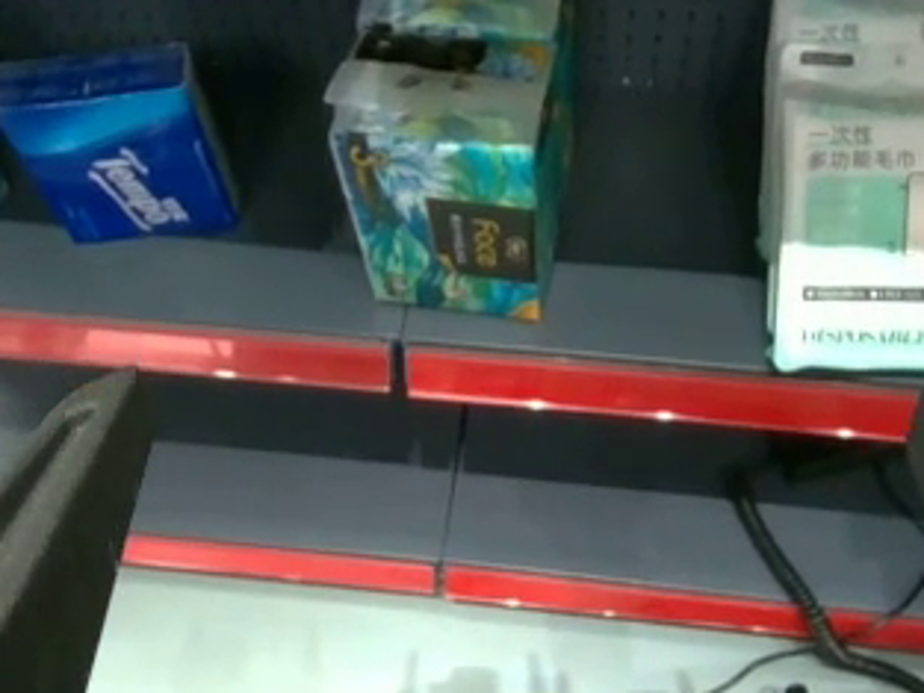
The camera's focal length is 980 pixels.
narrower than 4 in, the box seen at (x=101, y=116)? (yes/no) no
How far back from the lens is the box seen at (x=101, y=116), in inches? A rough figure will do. 27
